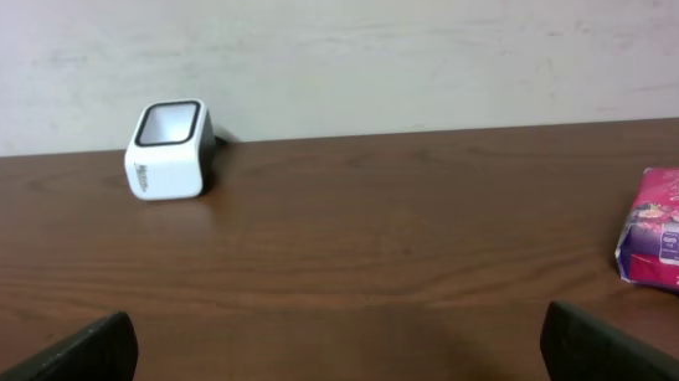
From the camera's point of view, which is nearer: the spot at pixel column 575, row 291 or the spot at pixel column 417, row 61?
The spot at pixel column 575, row 291

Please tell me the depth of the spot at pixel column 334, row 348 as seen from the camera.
Approximately 29.1 centimetres

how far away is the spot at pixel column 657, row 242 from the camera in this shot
Approximately 30.1 centimetres

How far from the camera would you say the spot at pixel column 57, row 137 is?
Approximately 62.0 centimetres

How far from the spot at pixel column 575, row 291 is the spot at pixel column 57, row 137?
Approximately 71.8 centimetres

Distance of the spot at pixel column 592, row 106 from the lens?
Approximately 60.1 centimetres

